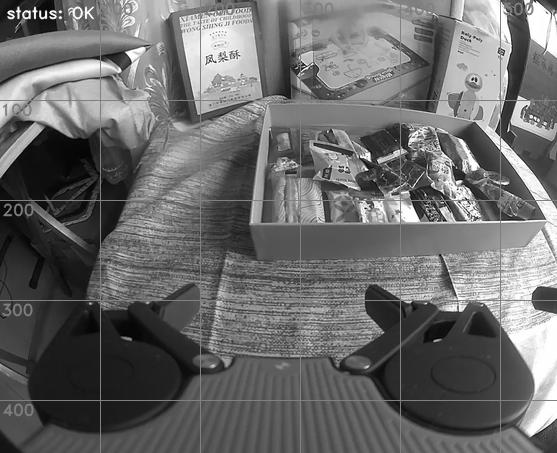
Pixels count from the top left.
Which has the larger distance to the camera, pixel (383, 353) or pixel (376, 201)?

pixel (376, 201)

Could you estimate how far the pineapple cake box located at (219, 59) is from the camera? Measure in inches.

16.1

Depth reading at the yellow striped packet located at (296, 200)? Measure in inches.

11.0

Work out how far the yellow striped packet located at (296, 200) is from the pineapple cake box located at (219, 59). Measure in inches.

13.4

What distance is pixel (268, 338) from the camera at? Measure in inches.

8.3

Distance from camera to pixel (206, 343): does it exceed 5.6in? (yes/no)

Yes

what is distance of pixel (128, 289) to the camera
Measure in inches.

9.5

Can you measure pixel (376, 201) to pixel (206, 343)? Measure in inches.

8.8

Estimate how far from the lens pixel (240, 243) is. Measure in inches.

10.8

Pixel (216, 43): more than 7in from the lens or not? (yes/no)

Yes

